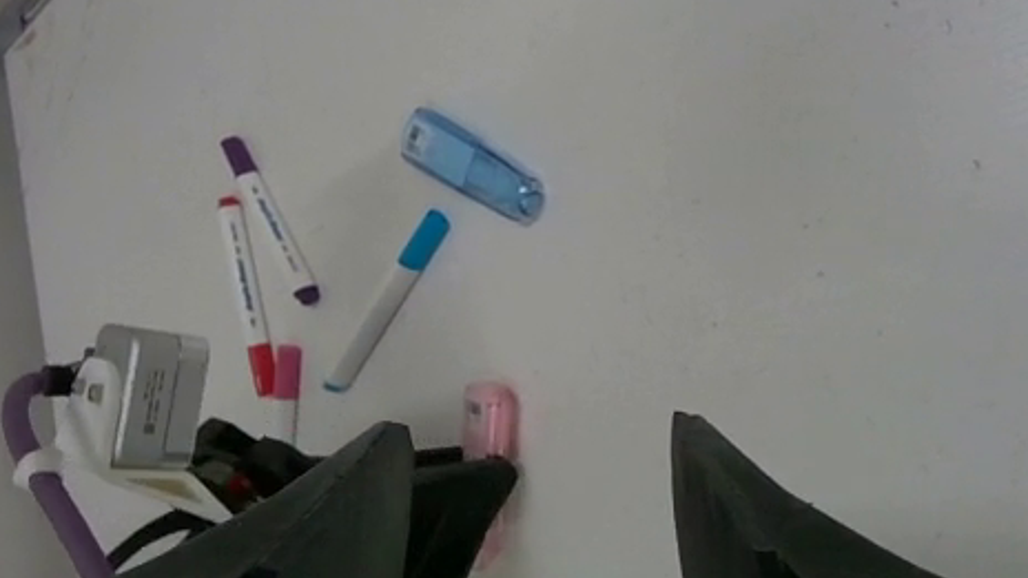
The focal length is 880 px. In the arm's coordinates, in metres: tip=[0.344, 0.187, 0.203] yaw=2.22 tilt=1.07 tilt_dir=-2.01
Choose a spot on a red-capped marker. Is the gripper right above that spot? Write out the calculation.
Red-capped marker: pixel (242, 300)
Spot straight below the gripper: (905, 386)
Offset right in the picture: about -0.374 m
Offset up in the picture: about 0.042 m
Picture right, in the arm's axes = (cos(yaw), sin(yaw)) = (cos(2.22), sin(2.22)) = (-0.605, 0.797)
Picture up, in the arm's axes = (-sin(yaw), cos(yaw)) = (-0.797, -0.605)
Move = offset right * picture right + offset up * picture up = -0.374 * (-0.605, 0.797) + 0.042 * (-0.797, -0.605) = (0.193, -0.323) m
Target = tip + move = (0.344, 0.187) + (0.193, -0.323) = (0.537, -0.136) m
Length of the move = sqrt(0.193^2 + (-0.323)^2) = 0.376 m
Lined up (within 0.02 m)? 0.376 >= 0.02, so no
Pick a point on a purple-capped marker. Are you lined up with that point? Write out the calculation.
Purple-capped marker: pixel (269, 218)
Spot straight below the gripper: (905, 386)
Offset right in the picture: about -0.348 m
Offset up in the picture: about 0.087 m
Picture right, in the arm's axes = (cos(yaw), sin(yaw)) = (cos(2.22), sin(2.22)) = (-0.605, 0.797)
Picture up, in the arm's axes = (-sin(yaw), cos(yaw)) = (-0.797, -0.605)
Move = offset right * picture right + offset up * picture up = -0.348 * (-0.605, 0.797) + 0.087 * (-0.797, -0.605) = (0.141, -0.330) m
Target = tip + move = (0.344, 0.187) + (0.141, -0.330) = (0.485, -0.143) m
Length of the move = sqrt(0.141^2 + (-0.330)^2) = 0.359 m
Lined up (within 0.02 m)? 0.359 >= 0.02, so no
